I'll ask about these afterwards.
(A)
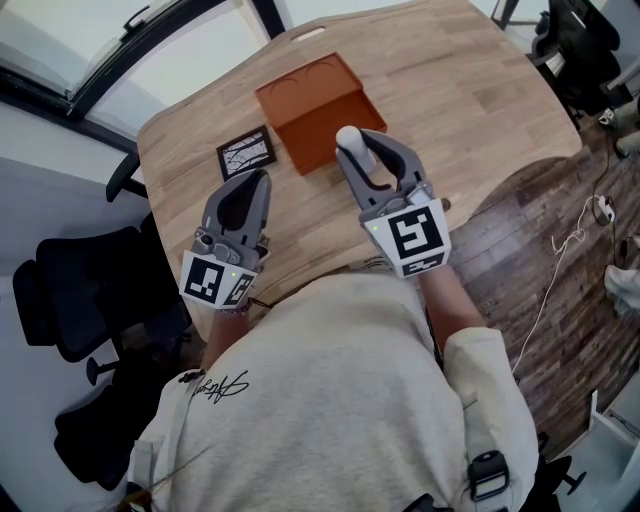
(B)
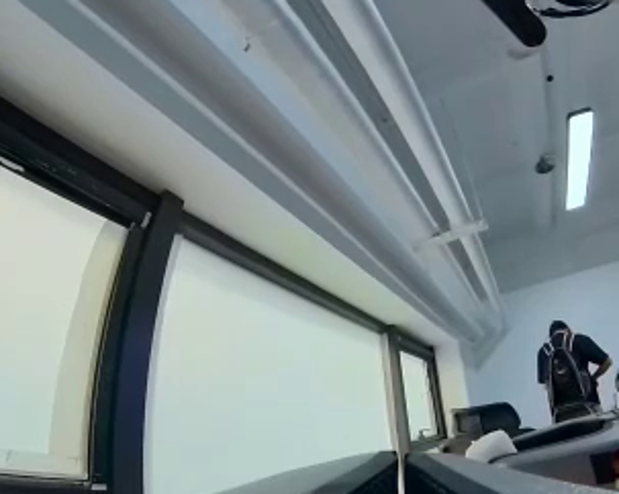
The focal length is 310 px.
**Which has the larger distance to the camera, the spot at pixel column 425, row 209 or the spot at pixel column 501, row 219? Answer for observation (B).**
The spot at pixel column 501, row 219

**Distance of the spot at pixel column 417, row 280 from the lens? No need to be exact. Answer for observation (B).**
~2.1 m

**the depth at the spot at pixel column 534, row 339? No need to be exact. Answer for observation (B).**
~2.8 m

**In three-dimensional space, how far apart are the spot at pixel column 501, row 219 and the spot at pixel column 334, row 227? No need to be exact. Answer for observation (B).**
~3.0 m

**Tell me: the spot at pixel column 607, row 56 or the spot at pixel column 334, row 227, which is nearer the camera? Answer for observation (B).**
The spot at pixel column 334, row 227

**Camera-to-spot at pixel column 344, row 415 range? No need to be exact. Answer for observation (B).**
~1.5 m

